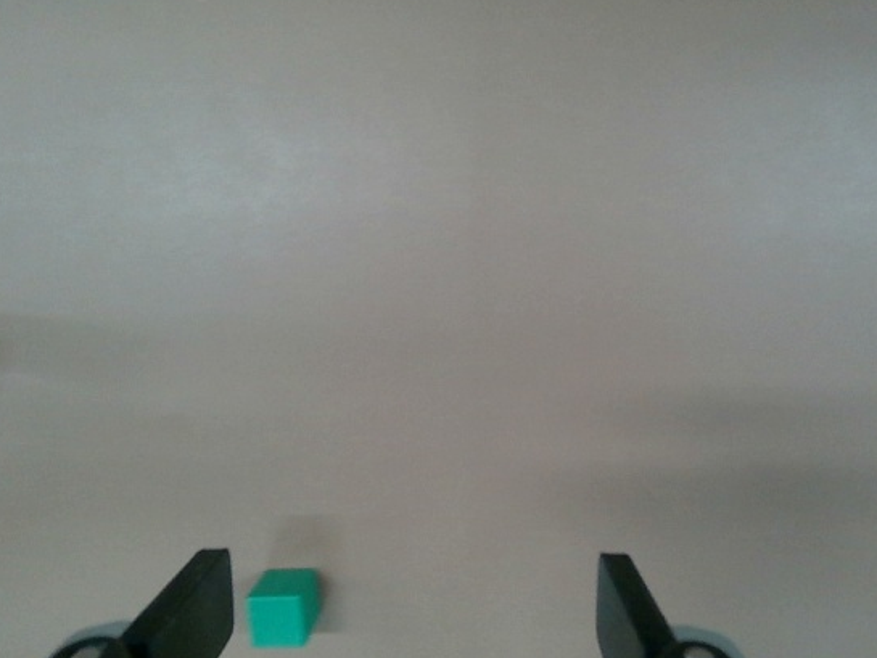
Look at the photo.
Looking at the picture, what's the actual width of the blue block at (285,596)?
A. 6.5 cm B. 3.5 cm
A.
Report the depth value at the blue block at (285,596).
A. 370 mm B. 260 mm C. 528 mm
C.
